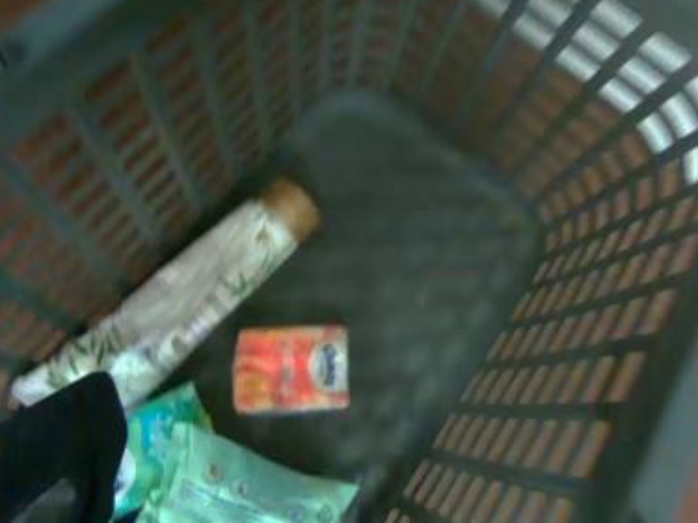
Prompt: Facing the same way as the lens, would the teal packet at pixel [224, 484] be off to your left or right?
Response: Left

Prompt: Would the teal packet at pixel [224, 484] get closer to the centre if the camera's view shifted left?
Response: Yes

